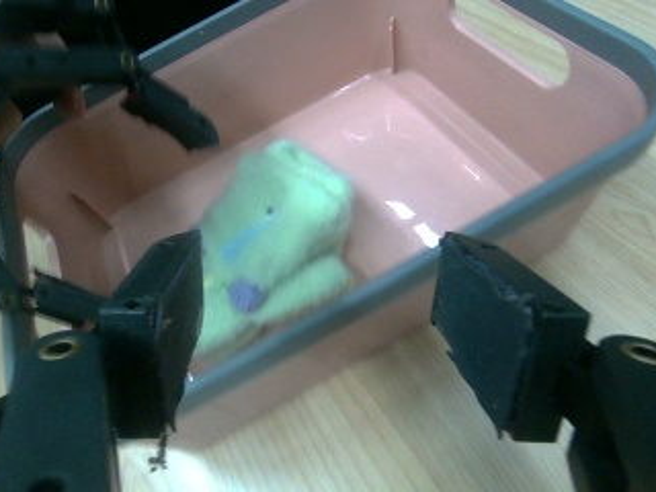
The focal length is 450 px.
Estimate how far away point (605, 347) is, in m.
0.066
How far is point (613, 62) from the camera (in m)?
0.174
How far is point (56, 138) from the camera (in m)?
0.256
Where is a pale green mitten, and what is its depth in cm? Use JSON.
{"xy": [275, 224], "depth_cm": 21.4}
